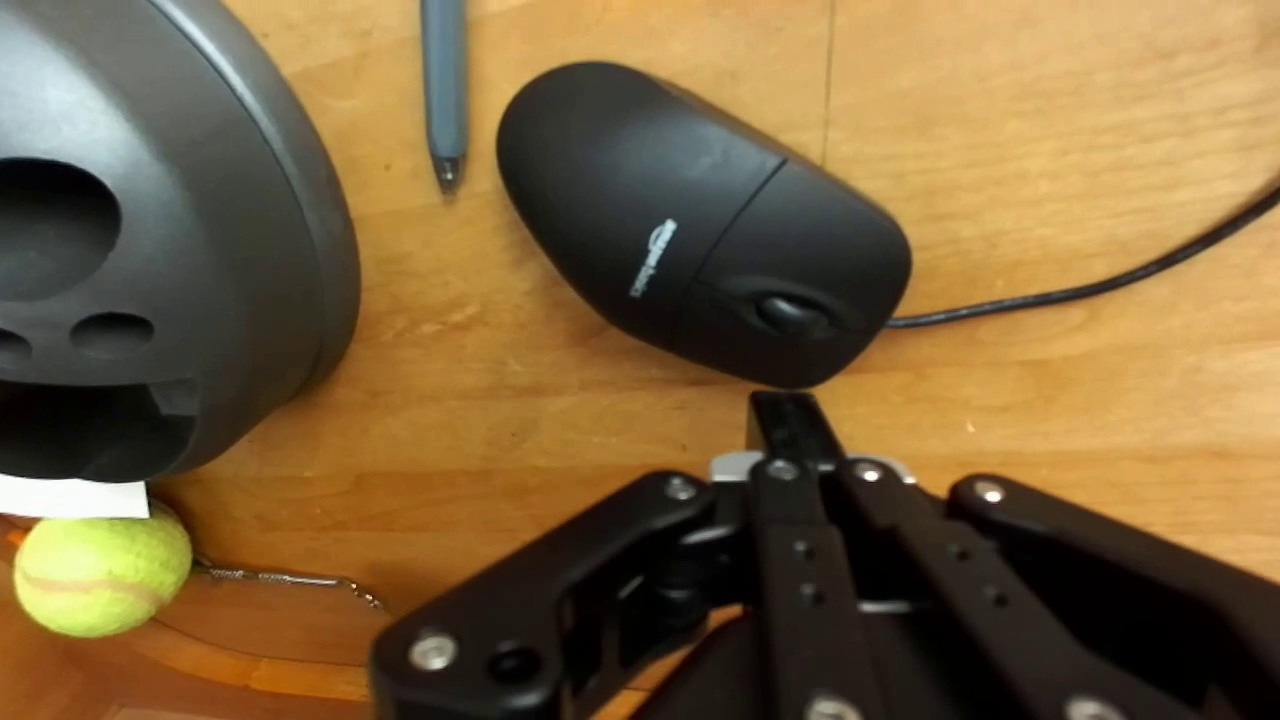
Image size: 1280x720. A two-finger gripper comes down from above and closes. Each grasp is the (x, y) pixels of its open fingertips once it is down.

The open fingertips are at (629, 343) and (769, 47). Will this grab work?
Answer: Yes

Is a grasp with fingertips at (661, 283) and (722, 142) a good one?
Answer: No

